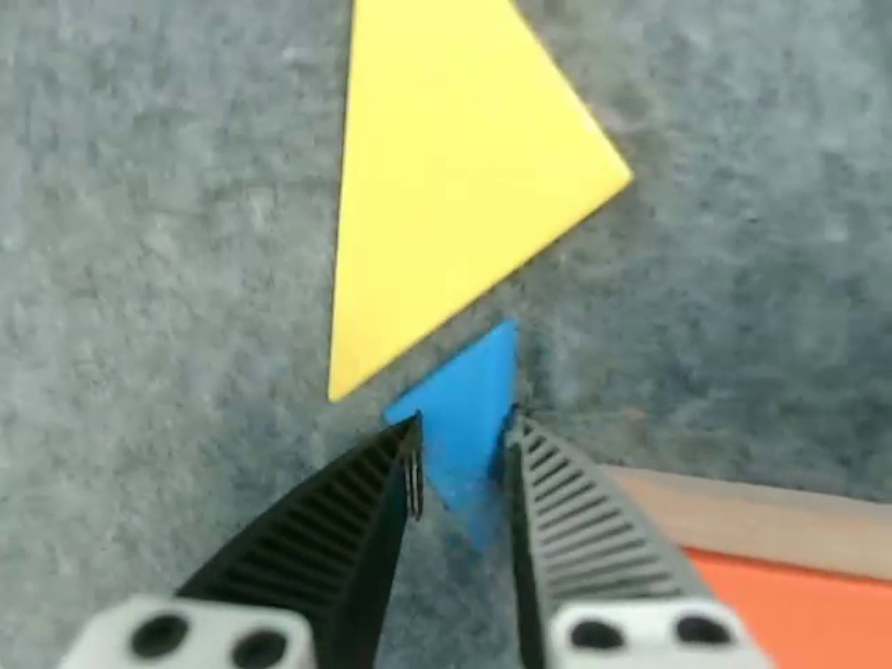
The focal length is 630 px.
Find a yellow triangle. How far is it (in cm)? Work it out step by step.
Position in the image: (478, 156)
Edges: (342, 194), (590, 211)
Span in pixels = √((590 - 342)² + (211 - 194)²) = 249 px
Physical span ≈ 4.5 cm
Distance from the camera = focal length · physical span / span in pixels = 630 · 4.5 / 249 = 11.4 cm
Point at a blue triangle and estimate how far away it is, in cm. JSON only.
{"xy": [466, 400], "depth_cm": 12.2}
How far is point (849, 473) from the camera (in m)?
0.113
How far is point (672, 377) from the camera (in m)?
0.116
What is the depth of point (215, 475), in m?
0.147
